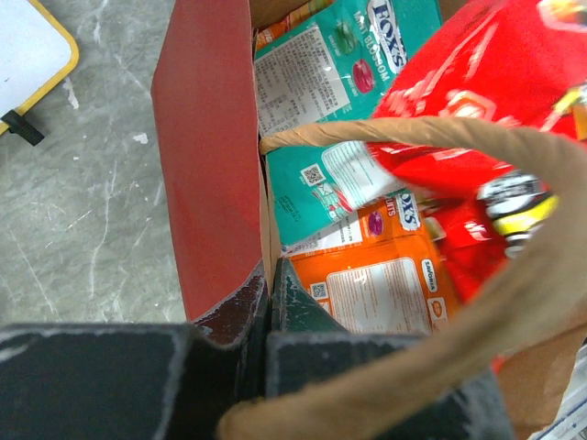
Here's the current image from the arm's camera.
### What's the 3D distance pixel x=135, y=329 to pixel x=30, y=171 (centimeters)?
37.7 cm

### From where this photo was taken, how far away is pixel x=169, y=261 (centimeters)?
35.5 cm

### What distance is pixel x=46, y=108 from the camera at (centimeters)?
33.9 cm

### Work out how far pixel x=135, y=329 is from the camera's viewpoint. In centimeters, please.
3.5 cm

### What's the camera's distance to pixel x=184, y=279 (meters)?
0.297 m

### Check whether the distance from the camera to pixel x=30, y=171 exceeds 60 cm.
no

